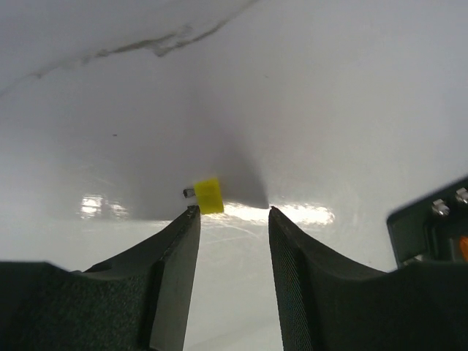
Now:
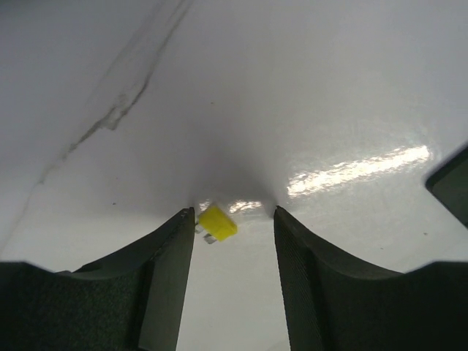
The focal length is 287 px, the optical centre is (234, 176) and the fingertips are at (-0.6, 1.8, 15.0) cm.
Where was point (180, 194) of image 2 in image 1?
[181, 164]
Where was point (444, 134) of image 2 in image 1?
[413, 182]
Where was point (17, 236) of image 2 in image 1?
out of view
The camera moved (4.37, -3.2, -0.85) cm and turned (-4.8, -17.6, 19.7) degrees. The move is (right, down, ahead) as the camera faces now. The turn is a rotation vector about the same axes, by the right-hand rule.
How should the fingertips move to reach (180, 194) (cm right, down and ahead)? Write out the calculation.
In image 1: (181, 164)
Lens distortion: small
Corrected for the turn = (181, 164) rotated by (4.8, 17.6, -19.7) degrees = (263, 144)
Disparity in x = 263 - 180 = 83 px
Pixels from centre = 263 - 234 = 29 px
Depth = (focal length * move right - pixels from centre * move ahead) / disparity = (287 * 4.37 - 29 * (-0.85)) / 83 = (1254.19 - (-24.65)) / 83 = 1278.84 / 83 = 15.4 cm
Right of the camera = (x - centre x) * depth / focal length = (180 - 234) * 15.4 / 287 = -2.9 cm
Down from the camera = (y - centre y) * depth / focal length = (194 - 176) * 15.4 / 287 = 1.0 cm
From the fingertips = (right, down, depth) - fingertips = (-2.9, 1.0, 15.4) - (-0.6, 1.8, 15.0) = (-2.3, -0.8, 0.4) cm
Would closing now pinch that exact spot? maybe
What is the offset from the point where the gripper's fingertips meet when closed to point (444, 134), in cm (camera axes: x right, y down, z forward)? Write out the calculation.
In image 1: (413, 182)
Lens distortion: small
Corrected for the turn = (413, 182) rotated by (4.8, 17.6, -19.7) degrees = (555, 58)
Disparity in x = 555 - 444 = 111 px
Pixels from centre = 555 - 234 = 321 px
Depth = (focal length * move right - pixels from centre * move ahead) / disparity = (287 * 4.37 - 321 * (-0.85)) / 111 = (1254.19 - (-272.85)) / 111 = 1527.04 / 111 = 13.8 cm
Right of the camera ~ 10.3 cm
Down from the camera ~ -2.0 cm
From the fingertips = (right, down, depth) - fingertips = (10.3, -2.0, 13.8) - (-0.6, 1.8, 15.0) = (10.9, -3.8, -1.2) cm
Would closing now pinch that exact spot? no
